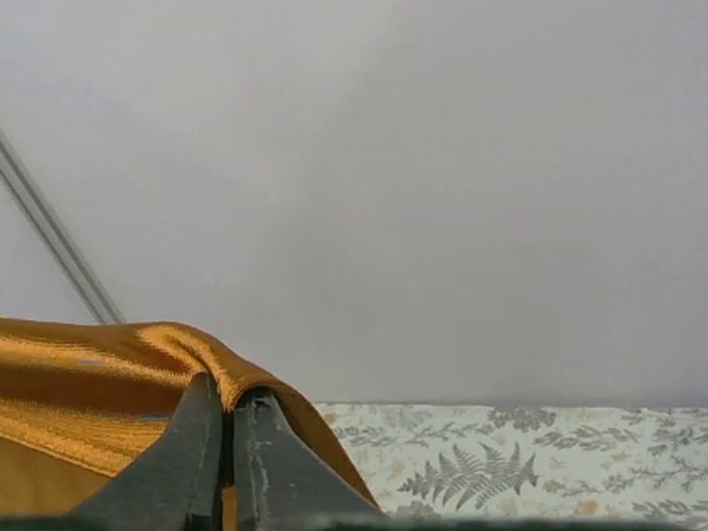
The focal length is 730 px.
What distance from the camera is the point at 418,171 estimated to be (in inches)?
30.15

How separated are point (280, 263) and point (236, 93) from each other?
22.8cm

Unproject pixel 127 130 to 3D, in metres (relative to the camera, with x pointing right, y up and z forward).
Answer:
(-0.279, 0.166, 0.869)

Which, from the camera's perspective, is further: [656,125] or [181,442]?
[656,125]

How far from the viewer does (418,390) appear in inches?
37.96

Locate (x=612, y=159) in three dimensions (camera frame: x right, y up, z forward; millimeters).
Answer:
(223, 93, 690)

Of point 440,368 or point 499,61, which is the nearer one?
point 499,61

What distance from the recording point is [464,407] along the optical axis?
0.937 meters

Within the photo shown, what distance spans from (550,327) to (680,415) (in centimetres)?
15.4

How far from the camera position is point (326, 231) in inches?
33.70

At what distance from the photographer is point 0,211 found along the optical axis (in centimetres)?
97.0

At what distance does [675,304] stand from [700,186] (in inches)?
5.16

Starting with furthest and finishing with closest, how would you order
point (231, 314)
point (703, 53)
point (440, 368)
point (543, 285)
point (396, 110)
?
point (231, 314), point (440, 368), point (543, 285), point (396, 110), point (703, 53)

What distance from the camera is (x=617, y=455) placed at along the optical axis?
0.789 metres

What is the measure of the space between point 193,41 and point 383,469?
54.3cm

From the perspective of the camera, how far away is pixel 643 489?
744mm

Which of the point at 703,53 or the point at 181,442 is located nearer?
the point at 181,442

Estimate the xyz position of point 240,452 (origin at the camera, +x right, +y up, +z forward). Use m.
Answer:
(-0.016, -0.025, 0.097)

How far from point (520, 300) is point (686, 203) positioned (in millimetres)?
194

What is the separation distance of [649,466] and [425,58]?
45.5 cm

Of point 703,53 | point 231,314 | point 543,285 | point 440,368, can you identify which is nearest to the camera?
point 703,53

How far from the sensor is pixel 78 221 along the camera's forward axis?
3.307 feet

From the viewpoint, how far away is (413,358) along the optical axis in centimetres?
93.3
